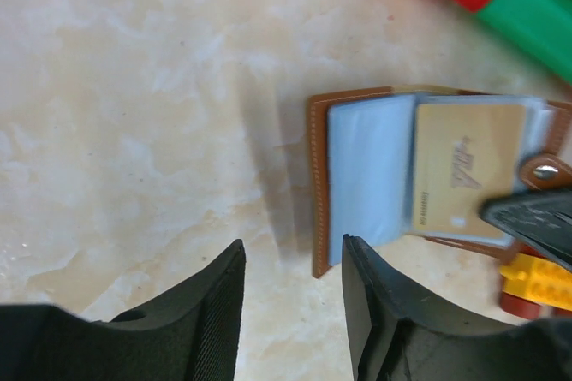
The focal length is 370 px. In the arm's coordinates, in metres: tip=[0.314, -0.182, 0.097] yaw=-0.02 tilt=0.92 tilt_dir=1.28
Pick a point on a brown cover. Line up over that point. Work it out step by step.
Brown cover: pixel (321, 101)
Where the gripper would land: (254, 229)
Error right in the image ≈ 0.021 m
Error up in the image ≈ 0.066 m
Image right, in the arm's axes = (cos(yaw), sin(yaw)) = (cos(-0.02), sin(-0.02)) = (1.000, -0.020)
Image up, in the arm's axes = (-sin(yaw), cos(yaw)) = (0.020, 1.000)
Move = error right × image right + error up × image up = 0.021 × (1.000, -0.020) + 0.066 × (0.020, 1.000) = (0.022, 0.066) m
Goal = tip + move = (0.314, -0.182) + (0.022, 0.066) = (0.336, -0.116) m
Length of the move = √(0.022² + 0.066²) = 0.070 m
Lined up already (within 0.02 m)? 0.070 ≥ 0.02, so no
